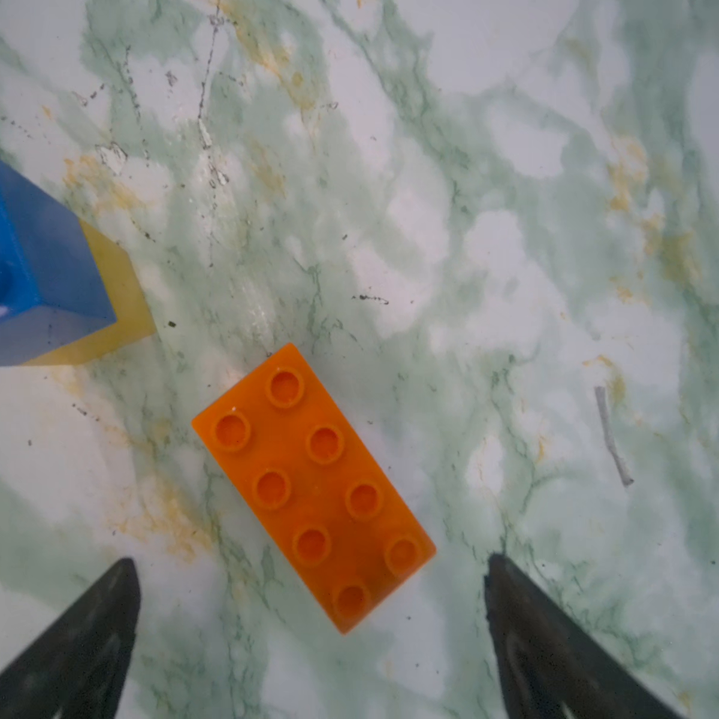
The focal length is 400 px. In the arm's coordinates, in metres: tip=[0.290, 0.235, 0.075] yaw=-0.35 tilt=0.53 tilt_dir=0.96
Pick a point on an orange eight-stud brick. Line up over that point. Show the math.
Orange eight-stud brick: pixel (311, 485)
Going straight down, the gripper lands at: (317, 570)
Offset right in the picture ≈ -0.002 m
Offset up in the picture ≈ 0.020 m
Picture right, in the arm's axes = (cos(yaw), sin(yaw)) = (cos(-0.35), sin(-0.35)) = (0.939, -0.343)
Picture up, in the arm's axes = (-sin(yaw), cos(yaw)) = (0.343, 0.939)
Move = offset right × picture right + offset up × picture up = -0.002 × (0.939, -0.343) + 0.020 × (0.343, 0.939) = (0.005, 0.019) m
Target = tip + move = (0.290, 0.235) + (0.005, 0.019) = (0.295, 0.254) m
Distance to move = √(0.005² + 0.019²) = 0.01965 m
Lined up before the move (within 0.02 m)? 0.01965 < 0.02, so yes
